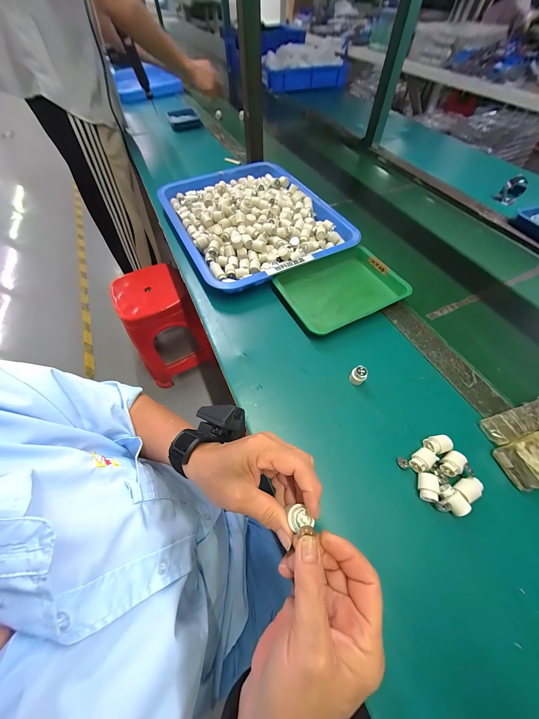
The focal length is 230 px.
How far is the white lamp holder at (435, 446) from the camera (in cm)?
29.6
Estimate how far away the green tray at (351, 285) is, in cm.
43.6
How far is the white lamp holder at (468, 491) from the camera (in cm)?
27.1
